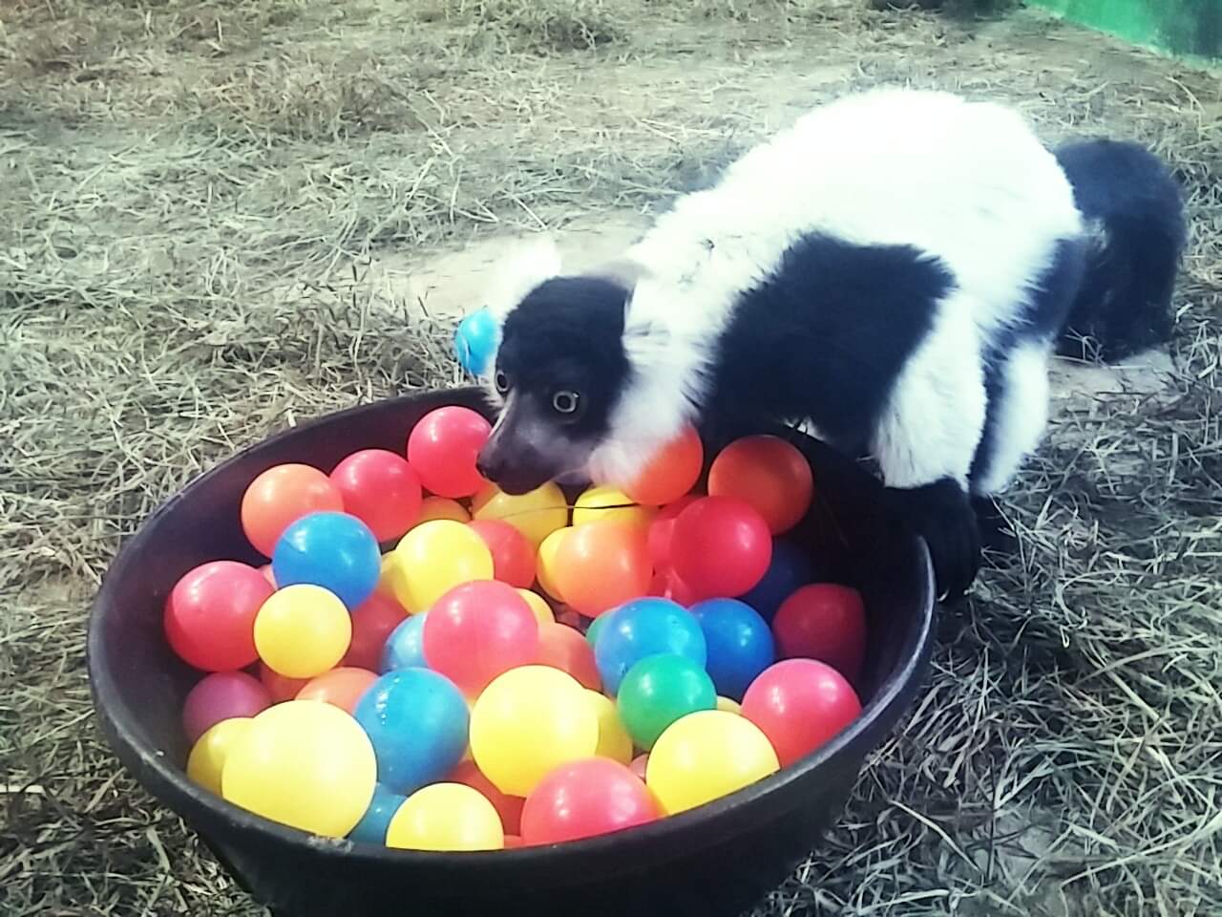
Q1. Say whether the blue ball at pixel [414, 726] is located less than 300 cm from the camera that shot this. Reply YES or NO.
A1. YES

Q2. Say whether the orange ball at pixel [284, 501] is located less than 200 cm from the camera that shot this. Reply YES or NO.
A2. YES

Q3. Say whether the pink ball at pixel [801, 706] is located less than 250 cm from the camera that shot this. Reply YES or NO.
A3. YES

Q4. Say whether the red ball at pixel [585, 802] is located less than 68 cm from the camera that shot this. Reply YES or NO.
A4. NO

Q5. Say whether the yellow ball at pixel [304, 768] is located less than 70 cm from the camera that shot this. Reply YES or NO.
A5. NO

